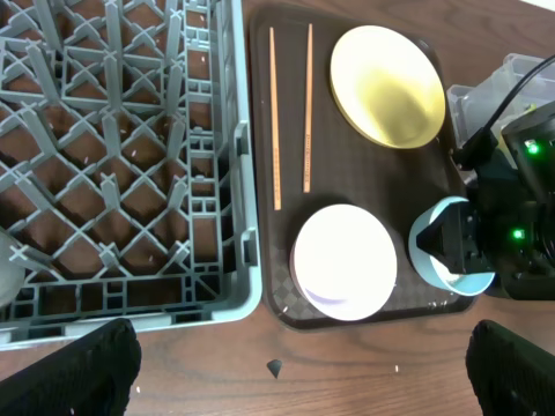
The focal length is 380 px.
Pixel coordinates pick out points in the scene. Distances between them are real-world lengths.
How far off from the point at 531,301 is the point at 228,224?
453 mm

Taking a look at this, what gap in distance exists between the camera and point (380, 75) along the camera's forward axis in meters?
0.522

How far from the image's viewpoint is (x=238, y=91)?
334 millimetres

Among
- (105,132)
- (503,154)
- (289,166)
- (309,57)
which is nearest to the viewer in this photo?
(105,132)

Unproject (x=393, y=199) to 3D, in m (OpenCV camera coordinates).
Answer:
(0.152, -0.011, 0.482)

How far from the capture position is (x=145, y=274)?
1.174ft

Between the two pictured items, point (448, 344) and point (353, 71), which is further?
point (353, 71)

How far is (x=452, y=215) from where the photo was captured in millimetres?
332

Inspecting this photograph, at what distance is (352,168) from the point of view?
0.473m

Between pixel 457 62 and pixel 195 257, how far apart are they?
0.517 m

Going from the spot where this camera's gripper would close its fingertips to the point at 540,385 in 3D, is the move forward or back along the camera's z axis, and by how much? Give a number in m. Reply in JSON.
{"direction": "back", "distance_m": 0.030}

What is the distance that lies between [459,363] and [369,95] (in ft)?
1.208

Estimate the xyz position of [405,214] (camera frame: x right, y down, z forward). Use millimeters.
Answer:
(168, 8, 483)

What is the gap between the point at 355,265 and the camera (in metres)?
0.428

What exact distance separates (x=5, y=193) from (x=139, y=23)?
0.725ft

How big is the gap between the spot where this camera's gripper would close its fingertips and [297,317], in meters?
0.321

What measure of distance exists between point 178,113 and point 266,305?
22.1cm

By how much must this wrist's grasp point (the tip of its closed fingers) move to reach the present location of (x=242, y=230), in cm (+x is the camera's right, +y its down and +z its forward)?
(-3.4, -1.5, 22.2)

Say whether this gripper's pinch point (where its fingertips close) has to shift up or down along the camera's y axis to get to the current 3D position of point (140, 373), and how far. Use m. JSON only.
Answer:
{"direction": "down", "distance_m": 0.116}

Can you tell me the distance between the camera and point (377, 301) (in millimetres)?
401

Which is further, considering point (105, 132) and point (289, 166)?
point (289, 166)

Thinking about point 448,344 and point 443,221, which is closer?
point 443,221

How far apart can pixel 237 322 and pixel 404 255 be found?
22.4 centimetres

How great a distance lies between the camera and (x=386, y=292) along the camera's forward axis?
0.403m

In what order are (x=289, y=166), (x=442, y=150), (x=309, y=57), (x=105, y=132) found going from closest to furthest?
(x=105, y=132)
(x=289, y=166)
(x=309, y=57)
(x=442, y=150)

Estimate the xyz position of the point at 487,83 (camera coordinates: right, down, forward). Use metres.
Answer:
(0.299, -0.177, 0.516)

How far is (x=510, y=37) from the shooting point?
0.658 m
